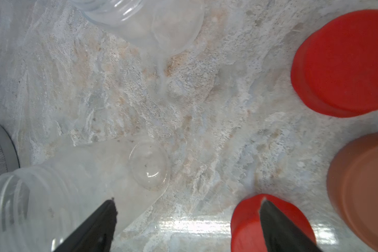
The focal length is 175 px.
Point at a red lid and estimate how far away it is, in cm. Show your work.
Position in the image: (358, 62)
Opposite edges: (344, 15), (373, 111)
Span in the image = √((373 - 344)² + (111 - 15)²) = 100 px
Real span ≈ 6.4 cm
Depth = focal length × real span / span in the image = 175 × 6.4 / 100 = 11.2 cm
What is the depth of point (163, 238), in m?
0.208
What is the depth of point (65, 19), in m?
0.276
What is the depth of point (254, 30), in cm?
17.0
